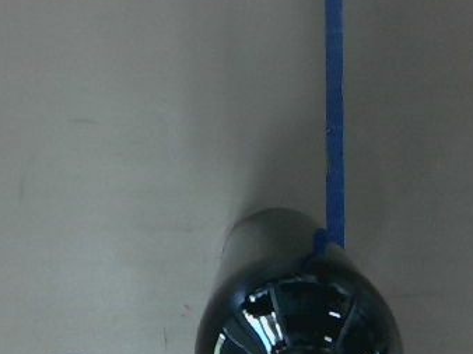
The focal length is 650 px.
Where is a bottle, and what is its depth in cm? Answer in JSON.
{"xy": [298, 350], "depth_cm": 20.8}
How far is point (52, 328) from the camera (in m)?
0.367
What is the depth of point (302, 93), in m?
0.358
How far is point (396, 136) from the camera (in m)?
0.360
